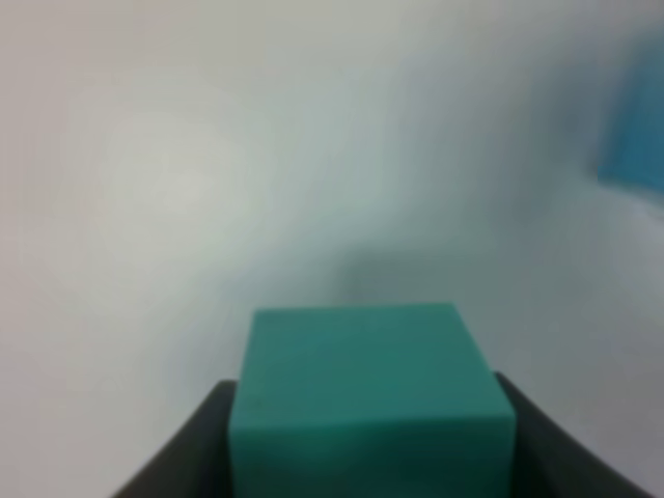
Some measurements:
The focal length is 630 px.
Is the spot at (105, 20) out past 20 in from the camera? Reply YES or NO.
NO
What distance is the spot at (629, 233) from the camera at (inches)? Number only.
6.6
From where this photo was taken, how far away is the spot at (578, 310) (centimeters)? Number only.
17.1
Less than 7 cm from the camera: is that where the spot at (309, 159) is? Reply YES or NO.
NO
